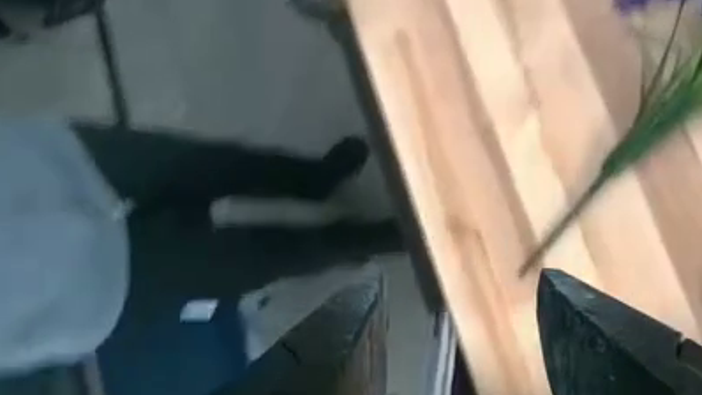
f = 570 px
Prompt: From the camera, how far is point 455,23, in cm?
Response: Approximately 48.4 cm.

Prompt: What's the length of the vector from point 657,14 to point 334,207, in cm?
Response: Approximately 130.4 cm.

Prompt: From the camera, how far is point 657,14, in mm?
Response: Approximately 383 mm.

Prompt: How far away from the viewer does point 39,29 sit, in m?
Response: Approximately 2.629 m.

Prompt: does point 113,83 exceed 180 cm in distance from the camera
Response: Yes.

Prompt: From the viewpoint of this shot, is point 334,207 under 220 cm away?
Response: Yes.

